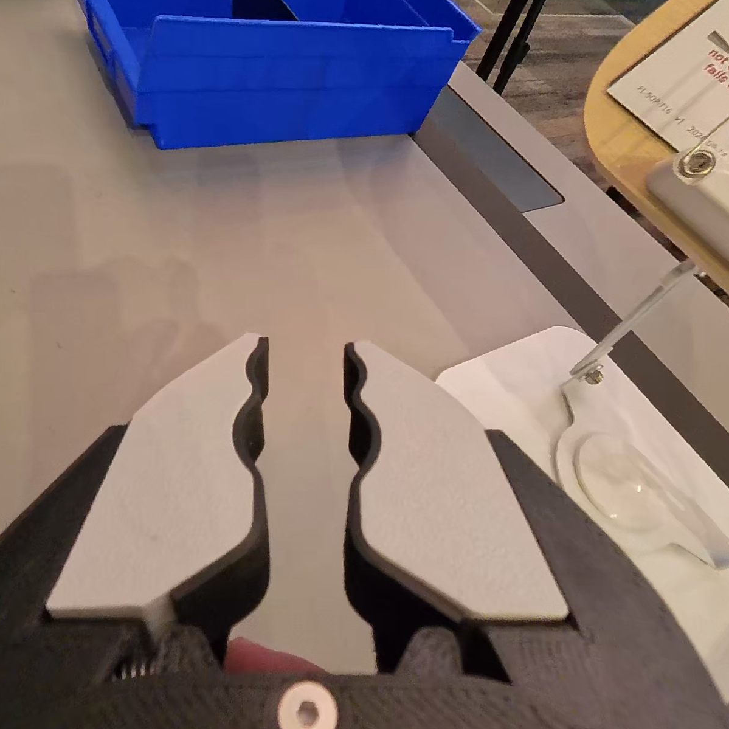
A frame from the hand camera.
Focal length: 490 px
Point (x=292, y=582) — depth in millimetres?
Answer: roughly 237 mm
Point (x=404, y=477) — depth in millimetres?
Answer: roughly 85 mm
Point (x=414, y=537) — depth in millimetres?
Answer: roughly 74 mm
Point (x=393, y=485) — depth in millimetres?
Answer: roughly 83 mm
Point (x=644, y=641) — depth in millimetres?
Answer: roughly 65 mm
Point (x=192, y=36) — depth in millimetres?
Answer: roughly 314 mm
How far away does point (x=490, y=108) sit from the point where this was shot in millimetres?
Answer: roughly 600 mm
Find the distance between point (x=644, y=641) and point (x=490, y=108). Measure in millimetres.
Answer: roughly 638 mm
